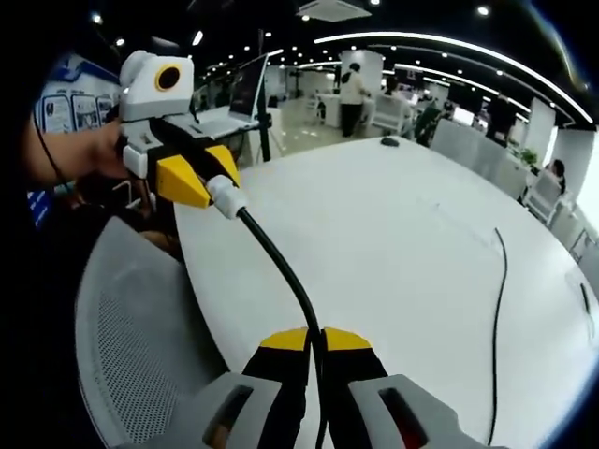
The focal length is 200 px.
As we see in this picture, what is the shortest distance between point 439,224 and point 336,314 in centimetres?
35.2

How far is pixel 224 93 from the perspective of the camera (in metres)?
3.917

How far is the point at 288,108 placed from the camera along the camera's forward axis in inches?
180.56

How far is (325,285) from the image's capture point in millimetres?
302

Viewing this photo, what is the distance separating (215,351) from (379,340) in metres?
0.234

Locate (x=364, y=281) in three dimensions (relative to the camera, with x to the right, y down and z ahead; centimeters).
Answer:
(9.2, 8.0, 30.6)

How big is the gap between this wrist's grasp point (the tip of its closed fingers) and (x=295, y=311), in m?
0.154

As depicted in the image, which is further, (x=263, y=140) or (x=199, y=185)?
(x=263, y=140)

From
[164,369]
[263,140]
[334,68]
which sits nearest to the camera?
[164,369]

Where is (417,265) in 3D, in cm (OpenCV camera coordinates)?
(20.5, 6.2, 32.5)

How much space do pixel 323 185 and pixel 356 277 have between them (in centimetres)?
30.1

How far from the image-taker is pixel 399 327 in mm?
241

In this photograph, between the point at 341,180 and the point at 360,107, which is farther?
the point at 360,107

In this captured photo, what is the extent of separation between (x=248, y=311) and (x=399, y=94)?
3.190 m

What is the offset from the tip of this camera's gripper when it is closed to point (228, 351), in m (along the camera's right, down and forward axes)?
(-0.111, 0.099, 0.092)

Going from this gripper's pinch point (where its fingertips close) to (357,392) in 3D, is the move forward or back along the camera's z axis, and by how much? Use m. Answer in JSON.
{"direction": "back", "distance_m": 0.080}

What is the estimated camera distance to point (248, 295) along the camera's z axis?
287 millimetres

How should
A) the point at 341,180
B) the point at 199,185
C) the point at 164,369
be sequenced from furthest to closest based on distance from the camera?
the point at 341,180, the point at 164,369, the point at 199,185

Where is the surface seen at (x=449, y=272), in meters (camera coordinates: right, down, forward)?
(0.274, 0.079, 0.306)

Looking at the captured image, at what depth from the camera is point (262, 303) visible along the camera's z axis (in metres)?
0.277

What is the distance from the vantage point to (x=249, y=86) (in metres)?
0.523

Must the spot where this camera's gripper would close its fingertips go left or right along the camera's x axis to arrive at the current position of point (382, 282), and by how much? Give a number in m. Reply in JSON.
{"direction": "right", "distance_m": 0.119}

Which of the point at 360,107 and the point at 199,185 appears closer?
the point at 199,185

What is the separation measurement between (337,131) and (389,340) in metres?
4.159

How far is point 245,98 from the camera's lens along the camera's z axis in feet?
1.820

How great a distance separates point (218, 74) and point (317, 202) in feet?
18.492

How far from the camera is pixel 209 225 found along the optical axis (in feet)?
1.346
